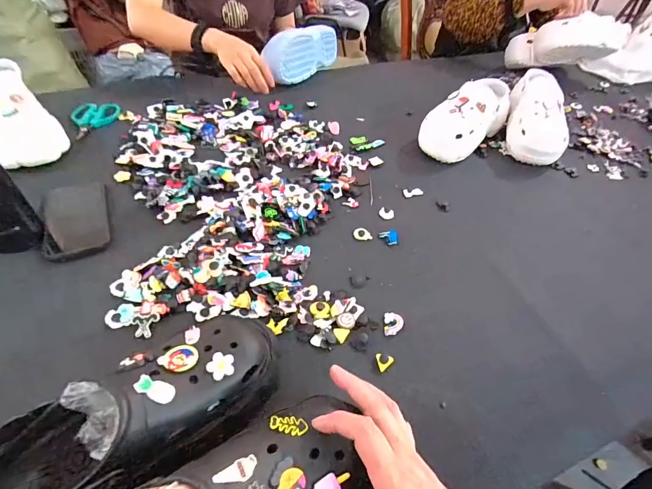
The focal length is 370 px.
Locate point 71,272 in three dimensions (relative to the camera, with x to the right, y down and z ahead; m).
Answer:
(-0.332, 0.036, 0.531)

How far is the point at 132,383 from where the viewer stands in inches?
12.60

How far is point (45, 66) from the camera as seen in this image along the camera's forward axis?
1874mm

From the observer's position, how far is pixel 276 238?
0.561 m

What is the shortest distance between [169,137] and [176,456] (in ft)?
1.923

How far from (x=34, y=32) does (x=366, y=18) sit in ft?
5.393

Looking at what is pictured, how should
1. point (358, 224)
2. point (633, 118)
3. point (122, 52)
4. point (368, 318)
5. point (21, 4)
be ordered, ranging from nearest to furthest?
point (368, 318)
point (358, 224)
point (633, 118)
point (21, 4)
point (122, 52)

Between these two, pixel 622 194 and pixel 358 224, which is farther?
pixel 622 194

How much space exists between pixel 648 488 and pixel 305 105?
3.469 feet

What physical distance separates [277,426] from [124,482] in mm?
116

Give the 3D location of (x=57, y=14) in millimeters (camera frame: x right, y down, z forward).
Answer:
(-1277, -1108, 1940)

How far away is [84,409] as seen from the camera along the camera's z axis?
1.083ft

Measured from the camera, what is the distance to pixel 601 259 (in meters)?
0.755

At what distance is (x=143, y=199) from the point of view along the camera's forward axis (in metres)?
0.625

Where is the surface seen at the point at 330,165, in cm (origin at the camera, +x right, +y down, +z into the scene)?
(1.1, -14.0, 66.4)

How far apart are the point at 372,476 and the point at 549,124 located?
680 millimetres

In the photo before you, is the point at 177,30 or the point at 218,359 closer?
the point at 218,359

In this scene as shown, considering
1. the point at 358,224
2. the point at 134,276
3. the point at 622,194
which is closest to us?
the point at 134,276

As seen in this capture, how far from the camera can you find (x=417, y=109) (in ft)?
2.740

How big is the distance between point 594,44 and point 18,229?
1231 mm

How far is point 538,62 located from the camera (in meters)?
0.929

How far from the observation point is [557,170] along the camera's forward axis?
702 millimetres

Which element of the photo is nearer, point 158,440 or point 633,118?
point 158,440
